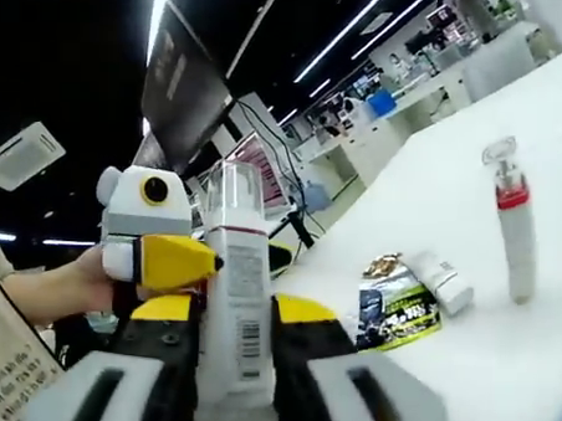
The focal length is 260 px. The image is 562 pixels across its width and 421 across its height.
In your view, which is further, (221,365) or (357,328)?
(357,328)

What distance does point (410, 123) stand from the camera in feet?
8.91

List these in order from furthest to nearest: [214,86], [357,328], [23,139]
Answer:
[23,139] → [214,86] → [357,328]

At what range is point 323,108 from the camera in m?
5.15

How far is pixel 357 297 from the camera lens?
41.7cm

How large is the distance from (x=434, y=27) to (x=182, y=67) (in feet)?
16.70

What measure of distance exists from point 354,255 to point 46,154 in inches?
121.76

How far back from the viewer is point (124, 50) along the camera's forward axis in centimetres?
176.7

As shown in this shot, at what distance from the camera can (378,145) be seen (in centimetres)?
274.2

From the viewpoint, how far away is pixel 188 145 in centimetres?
79.9

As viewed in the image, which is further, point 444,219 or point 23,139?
point 23,139

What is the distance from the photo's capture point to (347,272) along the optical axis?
1.689 ft

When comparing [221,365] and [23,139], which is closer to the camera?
[221,365]

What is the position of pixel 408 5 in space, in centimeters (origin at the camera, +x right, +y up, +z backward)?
(284.5, 392.5, -359.9)

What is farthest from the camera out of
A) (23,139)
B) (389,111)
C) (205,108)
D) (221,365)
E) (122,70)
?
(389,111)

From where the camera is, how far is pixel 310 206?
390.9 centimetres

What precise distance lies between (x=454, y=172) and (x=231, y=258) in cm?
64.3

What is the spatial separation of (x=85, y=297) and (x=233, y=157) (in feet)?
2.33

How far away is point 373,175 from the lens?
119.82 inches

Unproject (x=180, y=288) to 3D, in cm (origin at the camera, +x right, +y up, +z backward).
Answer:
(-4.4, -3.6, -10.8)

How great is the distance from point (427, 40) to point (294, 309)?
544.2cm

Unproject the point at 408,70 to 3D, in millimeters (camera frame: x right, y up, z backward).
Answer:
(2568, 2536, -4052)

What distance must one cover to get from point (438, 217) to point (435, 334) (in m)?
0.27
